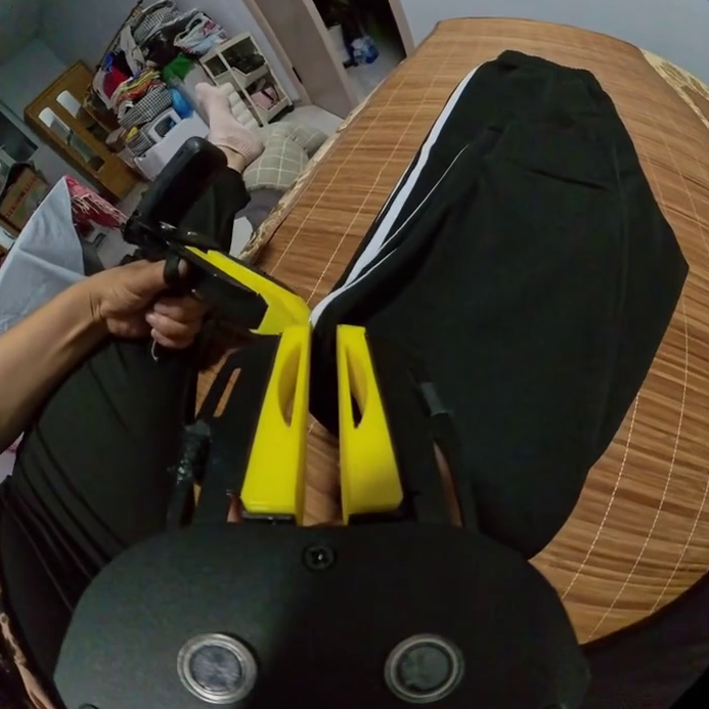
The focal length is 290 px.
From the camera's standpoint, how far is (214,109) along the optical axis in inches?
18.45

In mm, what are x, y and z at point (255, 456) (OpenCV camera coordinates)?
(-25, 27, 69)

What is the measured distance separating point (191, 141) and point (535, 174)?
0.317 m

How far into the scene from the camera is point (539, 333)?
0.189 metres

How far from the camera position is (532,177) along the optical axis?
22.1 cm

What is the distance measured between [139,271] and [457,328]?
0.862ft

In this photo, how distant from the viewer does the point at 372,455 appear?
2.84 inches

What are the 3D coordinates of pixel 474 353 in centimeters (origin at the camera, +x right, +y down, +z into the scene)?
(8.8, 0.0, 20.3)

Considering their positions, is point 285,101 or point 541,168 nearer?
point 541,168

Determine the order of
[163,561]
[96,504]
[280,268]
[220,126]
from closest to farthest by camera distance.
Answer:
[163,561] < [96,504] < [280,268] < [220,126]

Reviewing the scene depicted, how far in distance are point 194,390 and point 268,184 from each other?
17.90 inches

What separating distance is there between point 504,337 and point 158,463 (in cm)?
33.5

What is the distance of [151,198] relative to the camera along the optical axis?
7.14 inches

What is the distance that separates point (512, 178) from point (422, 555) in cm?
31.1

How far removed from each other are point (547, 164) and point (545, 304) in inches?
6.71

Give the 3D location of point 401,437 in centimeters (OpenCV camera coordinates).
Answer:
(1.3, 2.3, 7.7)

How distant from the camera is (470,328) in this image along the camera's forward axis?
0.209 meters

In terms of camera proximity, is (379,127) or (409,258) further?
(379,127)

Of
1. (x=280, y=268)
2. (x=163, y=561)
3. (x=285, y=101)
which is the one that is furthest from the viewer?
(x=285, y=101)

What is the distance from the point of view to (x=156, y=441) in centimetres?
24.4

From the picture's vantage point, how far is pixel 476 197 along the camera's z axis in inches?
9.30

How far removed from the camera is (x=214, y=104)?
0.466 meters

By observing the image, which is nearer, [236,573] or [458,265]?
[236,573]
